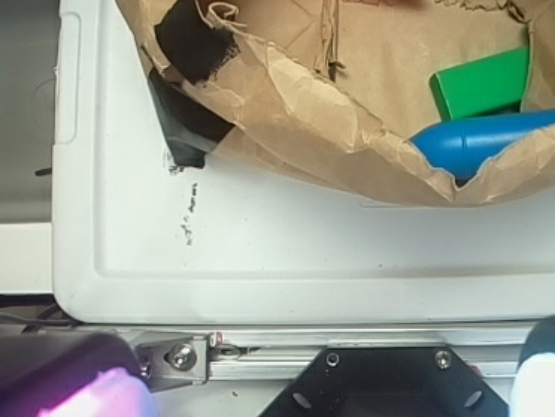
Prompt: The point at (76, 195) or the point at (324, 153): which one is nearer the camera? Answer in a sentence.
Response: The point at (324, 153) is in front.

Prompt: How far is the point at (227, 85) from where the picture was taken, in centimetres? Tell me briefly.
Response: 18.1 centimeters or so.

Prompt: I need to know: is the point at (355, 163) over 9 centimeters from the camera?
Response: yep

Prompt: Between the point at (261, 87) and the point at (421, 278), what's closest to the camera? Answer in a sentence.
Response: The point at (261, 87) is in front.

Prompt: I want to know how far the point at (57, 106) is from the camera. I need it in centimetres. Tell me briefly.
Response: Roughly 30.5 centimeters.

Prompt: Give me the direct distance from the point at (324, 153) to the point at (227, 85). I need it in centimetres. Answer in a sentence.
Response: The distance is about 4.4 centimeters.

